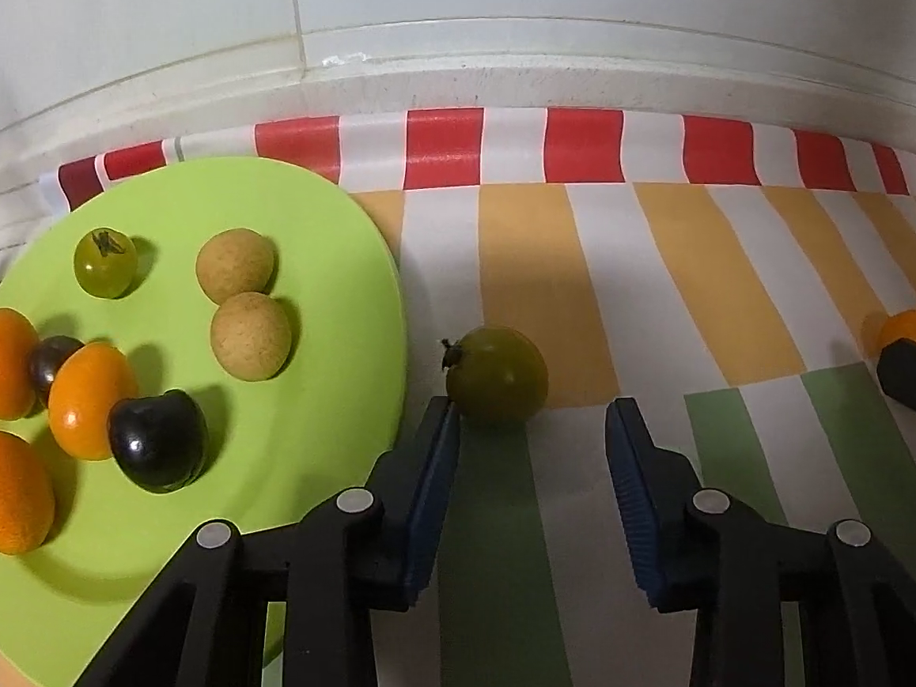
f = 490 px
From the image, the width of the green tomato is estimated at 0.027 meters.
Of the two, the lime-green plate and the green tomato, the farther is the lime-green plate.
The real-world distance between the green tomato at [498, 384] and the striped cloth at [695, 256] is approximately 0.109 meters.
